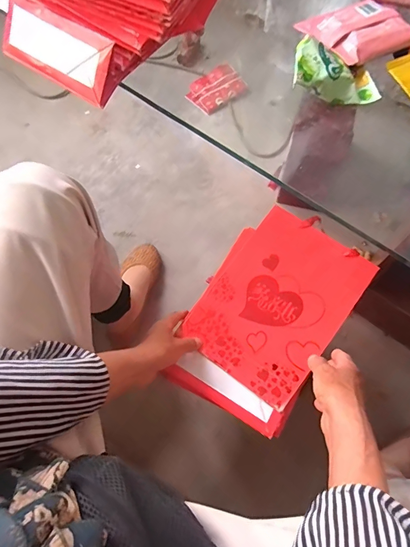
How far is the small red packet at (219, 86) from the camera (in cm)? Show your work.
Endpoints: (192, 103), (238, 74)
Real size ≈ 15.5 cm
Size in the image = √((238 - 192)² + (103 - 74)²) = 54 px
Focal length ≈ 380 px
Depth = focal length · real size / size in the image = 380 · 15.5 / 54 = 109.1 cm
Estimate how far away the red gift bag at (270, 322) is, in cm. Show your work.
Endpoints: (318, 217), (207, 400)
Real size ≈ 32.3 cm
Size in the image = √((318 - 207)² + (400 - 217)²) = 214 px
Depth = focal length · real size / size in the image = 380 · 32.3 / 214 = 57.4 cm
